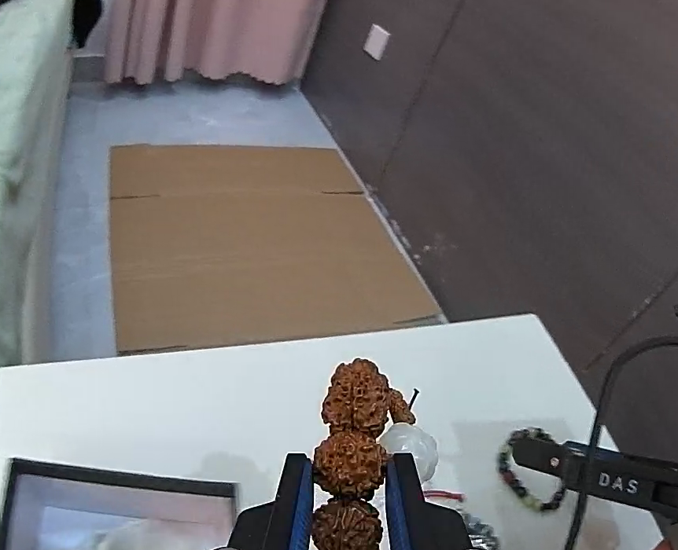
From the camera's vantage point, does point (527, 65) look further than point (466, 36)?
No

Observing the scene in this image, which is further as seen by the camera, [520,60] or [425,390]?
[520,60]

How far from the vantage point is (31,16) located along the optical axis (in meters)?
0.687

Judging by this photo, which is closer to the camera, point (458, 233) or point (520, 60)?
point (520, 60)

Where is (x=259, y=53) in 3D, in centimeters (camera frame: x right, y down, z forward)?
(-27.1, -76.8, 152.9)

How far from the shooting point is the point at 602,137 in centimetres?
69.9

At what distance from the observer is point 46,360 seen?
22.06 inches

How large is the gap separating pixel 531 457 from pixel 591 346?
0.565 metres

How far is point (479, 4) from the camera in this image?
3.023 feet

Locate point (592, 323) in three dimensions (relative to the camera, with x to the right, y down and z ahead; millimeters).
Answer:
(426, 70, 734)

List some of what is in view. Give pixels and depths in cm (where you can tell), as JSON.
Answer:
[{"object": "grey floor", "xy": [83, 190], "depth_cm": 104.6}, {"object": "dark wall", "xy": [618, 72], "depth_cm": 65.6}, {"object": "flattened cardboard sheet", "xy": [233, 245], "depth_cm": 105.0}, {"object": "brown seed bracelet", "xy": [352, 489]}]

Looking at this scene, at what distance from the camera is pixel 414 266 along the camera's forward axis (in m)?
1.180

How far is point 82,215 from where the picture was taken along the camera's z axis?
0.988 meters

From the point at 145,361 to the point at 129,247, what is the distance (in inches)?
29.75

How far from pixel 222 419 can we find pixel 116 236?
2.715ft

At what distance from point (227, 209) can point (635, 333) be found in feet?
2.980

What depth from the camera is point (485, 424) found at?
32.8cm

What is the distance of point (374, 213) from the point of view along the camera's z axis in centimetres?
129.6
